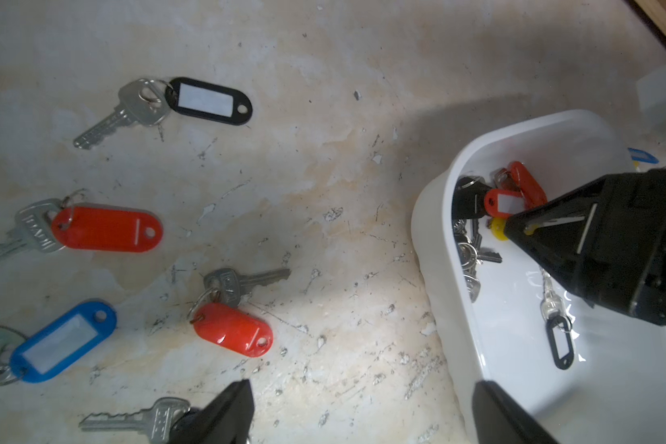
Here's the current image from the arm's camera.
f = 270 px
Once the picture is rotated 180 degrees, which would have the larger top-origin y pixel value, the black-tagged key at x=196, y=98 or the blue key tag at x=73, y=335? -> The black-tagged key
On a round trip from its current spot to the blue key tag at x=73, y=335 and back, does the gripper's return leg head left in the camera view? -> No
If you crop this photo a little at a time from the top edge, which of the blue key tag at x=73, y=335 or the black-tagged key at x=196, y=98 gets cut off first? -> The black-tagged key
Suppose the blue key tag at x=73, y=335 gets carried past the black-tagged key at x=196, y=98 to its far side. Would it go left or right across the image? -> Right
Does the right half of the photo contain more or less of the black-tagged key at x=196, y=98 than the left half? -> Less
